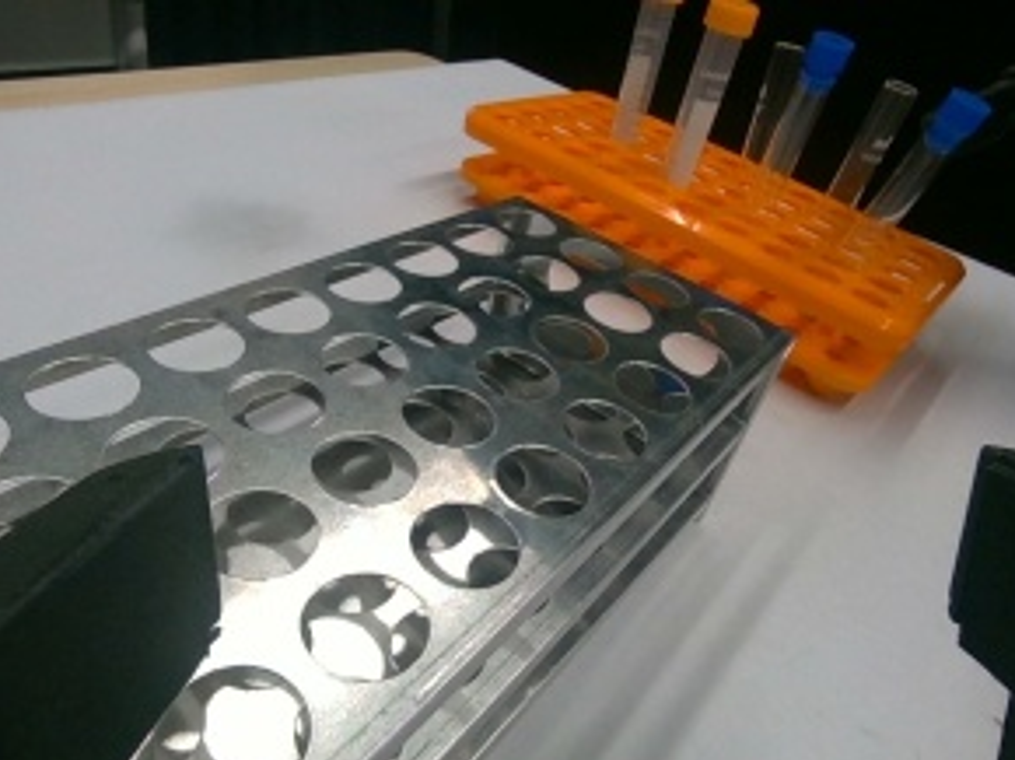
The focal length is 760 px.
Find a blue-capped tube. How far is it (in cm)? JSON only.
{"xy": [960, 113], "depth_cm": 28.3}
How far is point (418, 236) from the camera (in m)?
0.21
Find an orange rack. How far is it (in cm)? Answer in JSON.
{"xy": [831, 271], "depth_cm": 33.1}
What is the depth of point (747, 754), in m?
0.19
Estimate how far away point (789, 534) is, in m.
0.26
